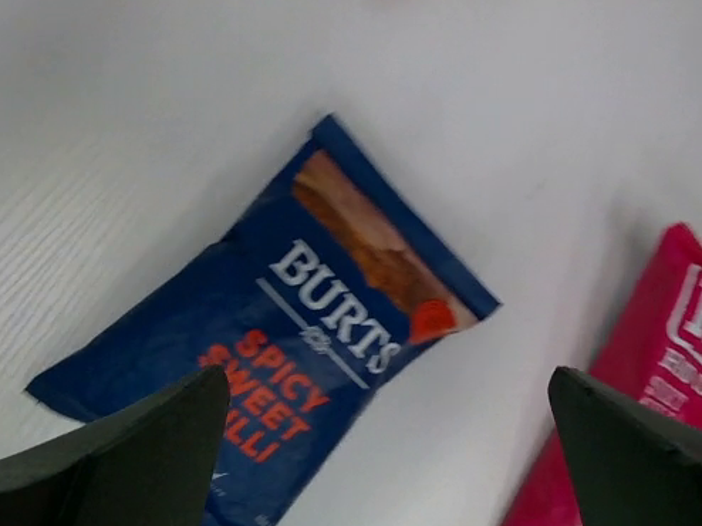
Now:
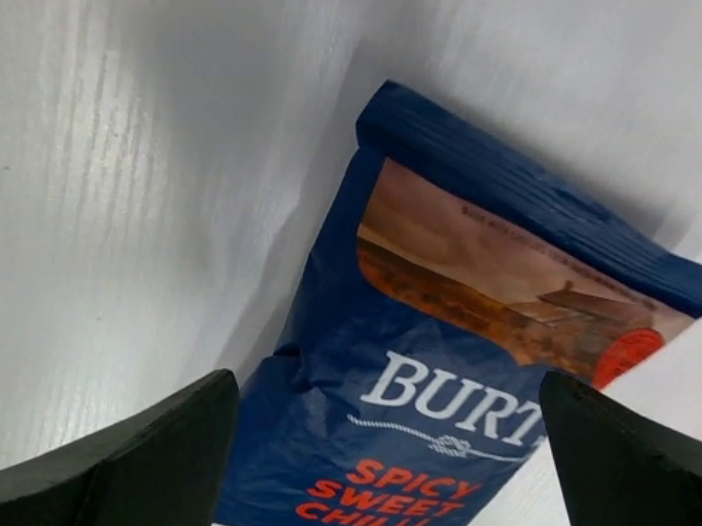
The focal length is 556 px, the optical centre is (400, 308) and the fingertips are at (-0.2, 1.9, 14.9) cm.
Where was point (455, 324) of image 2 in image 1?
[336, 240]
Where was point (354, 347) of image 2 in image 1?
[276, 229]
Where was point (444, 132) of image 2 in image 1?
[350, 151]
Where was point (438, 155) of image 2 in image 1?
[346, 160]
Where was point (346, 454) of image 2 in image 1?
[245, 314]
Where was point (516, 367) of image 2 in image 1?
[367, 287]
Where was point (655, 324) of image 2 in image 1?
[450, 304]
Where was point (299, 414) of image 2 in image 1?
[222, 261]
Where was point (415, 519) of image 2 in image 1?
[267, 436]
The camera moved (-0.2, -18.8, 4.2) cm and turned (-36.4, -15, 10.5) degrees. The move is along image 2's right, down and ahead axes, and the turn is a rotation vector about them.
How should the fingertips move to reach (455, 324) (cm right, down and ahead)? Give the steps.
Match in image 1: (336, 240)
Lens distortion: small
Corrected for the turn = (336, 240) rotated by (36.4, 15, -10.5) degrees = (434, -213)
Parallax in y = -213 - 324 = -537 px
Pixels from centre = -213 - 308 = -521 px
Depth = (focal length * move down - pixels from centre * move ahead) / parallax = (556 * (-18.8) - (-521) * 4.2) / (-537) = (-10452.8 - (-2188.2)) / (-537) = -8264.6 / (-537) = 15.4 cm
Right of the camera = (x - centre x) * depth / focal length = (455 - 400) * 15.4 / 556 = 1.5 cm
Down from the camera = (y - centre y) * depth / focal length = (324 - 308) * 15.4 / 556 = 0.4 cm
Offset = (right, down, depth) - fingertips = (1.5, 0.4, 15.4) - (-0.2, 1.9, 14.9) = (1.7, -1.5, 0.5) cm
If I closed now, would that point be between the fingertips? no
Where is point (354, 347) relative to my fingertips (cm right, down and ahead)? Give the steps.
Match in image 1: (276, 229)
Lens distortion: small
Corrected for the turn = (276, 229) rotated by (36.4, 15, -10.5) degrees = (354, -203)
Parallax in y = -203 - 347 = -550 px
Pixels from centre = -203 - 308 = -511 px
Depth = (focal length * move down - pixels from centre * move ahead) / parallax = (556 * (-18.8) - (-511) * 4.2) / (-550) = (-10452.8 - (-2146.2)) / (-550) = -8306.6 / (-550) = 15.1 cm
Right of the camera = (x - centre x) * depth / focal length = (354 - 400) * 15.1 / 556 = -1.2 cm
Down from the camera = (y - centre y) * depth / focal length = (347 - 308) * 15.1 / 556 = 1.1 cm
Offset = (right, down, depth) - fingertips = (-1.2, 1.1, 15.1) - (-0.2, 1.9, 14.9) = (-1.0, -0.8, 0.2) cm
If I closed now, would that point be between the fingertips? maybe
